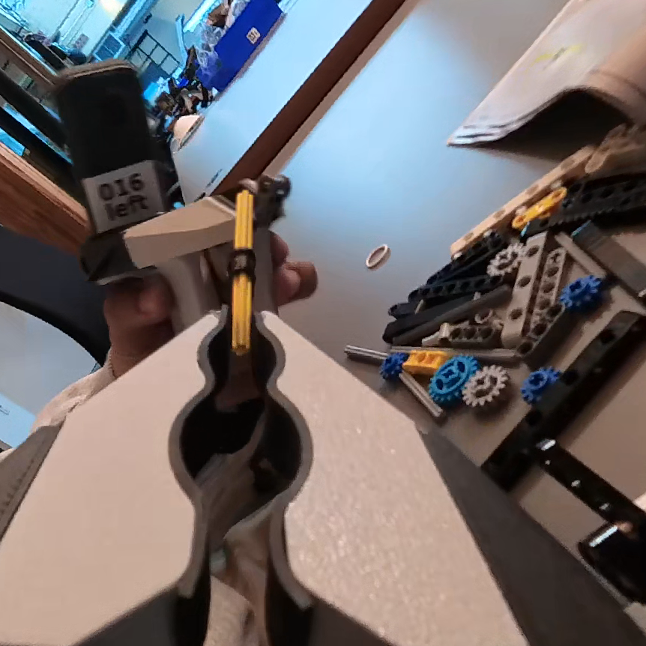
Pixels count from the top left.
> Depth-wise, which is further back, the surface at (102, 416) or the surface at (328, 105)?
surface at (328, 105)
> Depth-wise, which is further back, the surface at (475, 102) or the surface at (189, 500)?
surface at (475, 102)
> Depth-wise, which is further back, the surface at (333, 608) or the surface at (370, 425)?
surface at (370, 425)
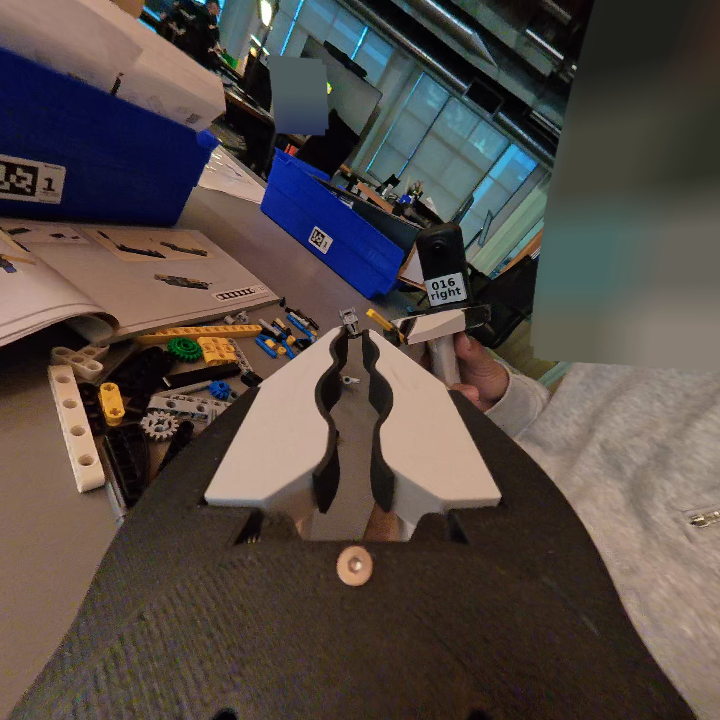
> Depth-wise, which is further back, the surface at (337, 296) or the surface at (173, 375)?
surface at (337, 296)
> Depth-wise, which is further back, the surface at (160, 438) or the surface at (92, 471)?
surface at (160, 438)
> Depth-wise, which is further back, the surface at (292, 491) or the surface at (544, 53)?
surface at (544, 53)
